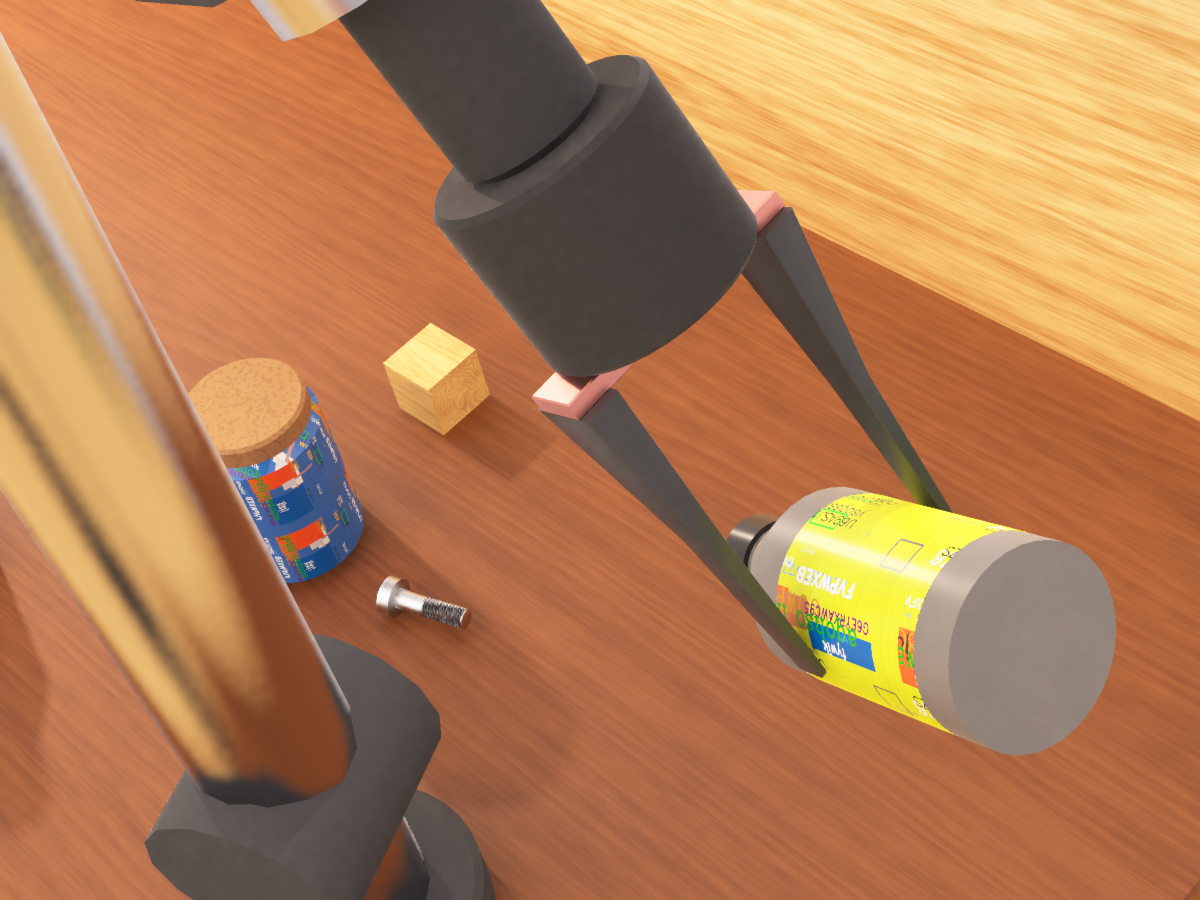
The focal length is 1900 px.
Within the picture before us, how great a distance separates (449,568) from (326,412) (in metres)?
0.16

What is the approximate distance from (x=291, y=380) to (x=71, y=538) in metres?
0.39

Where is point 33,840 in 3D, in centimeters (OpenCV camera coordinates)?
(-30.6, 21.1, 102.7)

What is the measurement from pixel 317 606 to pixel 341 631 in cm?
2.6

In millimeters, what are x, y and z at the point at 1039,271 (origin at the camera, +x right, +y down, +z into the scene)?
(324, -131, 1402)

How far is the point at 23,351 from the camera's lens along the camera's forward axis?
1.983ft

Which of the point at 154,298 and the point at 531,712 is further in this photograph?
the point at 154,298

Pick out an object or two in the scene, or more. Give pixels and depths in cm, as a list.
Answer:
- jar (282, 463): 104.0 cm
- bottle (938, 614): 51.9 cm

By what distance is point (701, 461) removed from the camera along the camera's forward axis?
1.12 meters

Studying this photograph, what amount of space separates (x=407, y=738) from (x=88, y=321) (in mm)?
302

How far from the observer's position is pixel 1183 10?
1.14m

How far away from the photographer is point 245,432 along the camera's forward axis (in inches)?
40.72

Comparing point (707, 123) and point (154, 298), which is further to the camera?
point (707, 123)

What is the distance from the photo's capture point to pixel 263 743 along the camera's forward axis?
77.3 centimetres

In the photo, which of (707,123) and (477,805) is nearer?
(477,805)

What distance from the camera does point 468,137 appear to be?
48.5cm

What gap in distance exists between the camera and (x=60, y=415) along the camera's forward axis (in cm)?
62.6

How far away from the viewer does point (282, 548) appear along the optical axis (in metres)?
1.08
